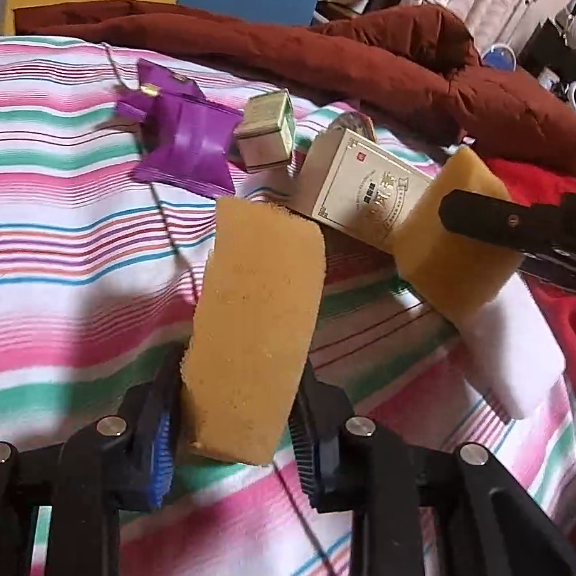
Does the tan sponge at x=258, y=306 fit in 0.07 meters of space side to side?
Yes
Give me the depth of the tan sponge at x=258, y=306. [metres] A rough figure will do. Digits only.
0.09
